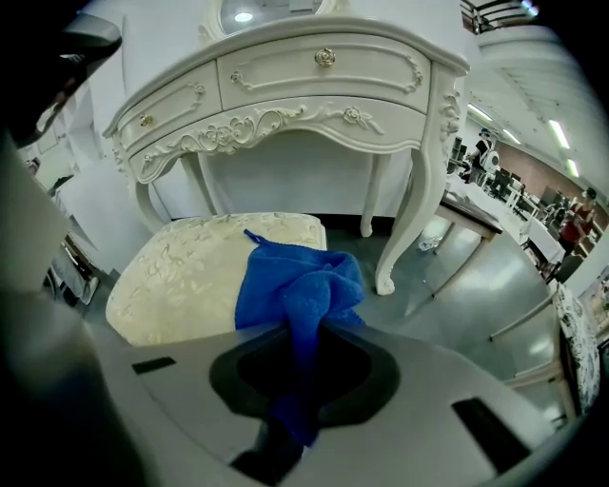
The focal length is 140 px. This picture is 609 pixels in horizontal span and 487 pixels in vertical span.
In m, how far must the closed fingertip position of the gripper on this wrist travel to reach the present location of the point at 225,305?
0.068

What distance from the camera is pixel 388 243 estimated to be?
1.440 ft

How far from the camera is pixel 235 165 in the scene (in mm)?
652

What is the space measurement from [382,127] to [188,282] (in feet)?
1.174

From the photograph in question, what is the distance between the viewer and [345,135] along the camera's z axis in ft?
0.687

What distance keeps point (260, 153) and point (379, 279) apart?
0.776 metres

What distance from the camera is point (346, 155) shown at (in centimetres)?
59.3

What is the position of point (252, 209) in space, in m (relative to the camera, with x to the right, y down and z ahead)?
(-0.339, -0.226, 0.836)

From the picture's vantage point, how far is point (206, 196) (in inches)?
26.98

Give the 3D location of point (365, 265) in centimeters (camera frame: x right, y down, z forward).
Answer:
(29.1, 9.8, 68.4)

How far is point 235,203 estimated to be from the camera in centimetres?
80.9

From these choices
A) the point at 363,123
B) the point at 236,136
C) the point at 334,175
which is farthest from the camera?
the point at 334,175

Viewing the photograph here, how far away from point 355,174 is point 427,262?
62.2cm

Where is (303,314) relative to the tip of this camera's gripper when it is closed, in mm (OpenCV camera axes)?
(4, -6, -12)

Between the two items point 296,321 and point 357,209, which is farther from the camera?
point 357,209

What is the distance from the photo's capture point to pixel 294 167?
65.5 cm

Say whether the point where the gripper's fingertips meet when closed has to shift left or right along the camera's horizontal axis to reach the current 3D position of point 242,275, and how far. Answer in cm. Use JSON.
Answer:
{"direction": "left", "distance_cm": 5.9}

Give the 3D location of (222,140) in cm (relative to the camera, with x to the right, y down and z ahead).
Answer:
(-17.2, -21.5, 22.5)

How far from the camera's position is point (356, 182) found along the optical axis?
0.678 m

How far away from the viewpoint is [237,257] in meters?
0.154

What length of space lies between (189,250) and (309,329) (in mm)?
187

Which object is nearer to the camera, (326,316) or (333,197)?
(326,316)

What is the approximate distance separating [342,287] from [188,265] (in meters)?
0.177

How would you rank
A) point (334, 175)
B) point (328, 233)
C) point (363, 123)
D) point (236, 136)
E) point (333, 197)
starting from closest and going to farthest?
point (363, 123)
point (236, 136)
point (334, 175)
point (333, 197)
point (328, 233)

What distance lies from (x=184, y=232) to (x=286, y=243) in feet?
0.610

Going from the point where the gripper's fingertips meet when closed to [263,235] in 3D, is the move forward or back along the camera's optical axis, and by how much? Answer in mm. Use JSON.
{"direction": "forward", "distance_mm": 76}

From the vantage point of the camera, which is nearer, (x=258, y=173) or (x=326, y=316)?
(x=326, y=316)
